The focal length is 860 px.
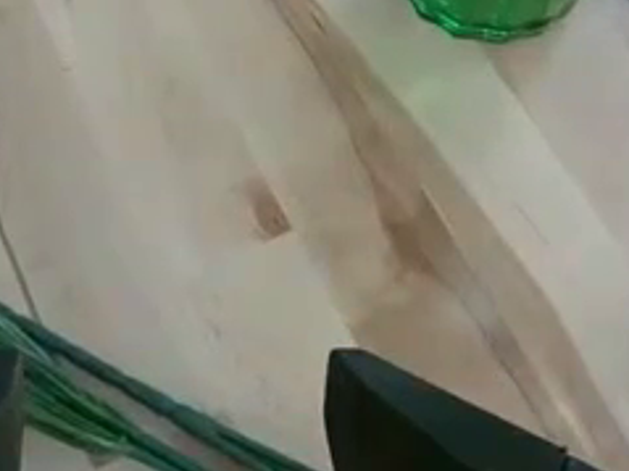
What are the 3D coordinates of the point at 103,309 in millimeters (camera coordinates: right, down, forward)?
(-66, 23, 262)

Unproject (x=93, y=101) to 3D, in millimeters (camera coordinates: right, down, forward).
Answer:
(-77, -47, 289)

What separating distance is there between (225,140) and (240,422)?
94 mm

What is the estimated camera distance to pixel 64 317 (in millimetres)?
260

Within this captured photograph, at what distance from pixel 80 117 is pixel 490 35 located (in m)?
0.142

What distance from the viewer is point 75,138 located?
0.283 m

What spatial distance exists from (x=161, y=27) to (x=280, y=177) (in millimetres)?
72

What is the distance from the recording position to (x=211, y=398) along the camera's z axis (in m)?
0.257

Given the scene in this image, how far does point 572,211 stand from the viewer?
11.54 inches

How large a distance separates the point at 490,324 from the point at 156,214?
0.108 m

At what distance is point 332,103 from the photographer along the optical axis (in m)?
0.299

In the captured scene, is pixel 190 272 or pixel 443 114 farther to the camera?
pixel 443 114

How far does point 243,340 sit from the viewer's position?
264 mm

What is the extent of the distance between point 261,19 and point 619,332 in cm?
15.3

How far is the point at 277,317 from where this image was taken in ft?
0.881

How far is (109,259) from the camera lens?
269mm

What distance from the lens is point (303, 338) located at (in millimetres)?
267

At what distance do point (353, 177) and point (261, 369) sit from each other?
7.1 centimetres

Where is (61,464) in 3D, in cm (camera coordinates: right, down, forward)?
(-7.4, 6.8, 24.3)
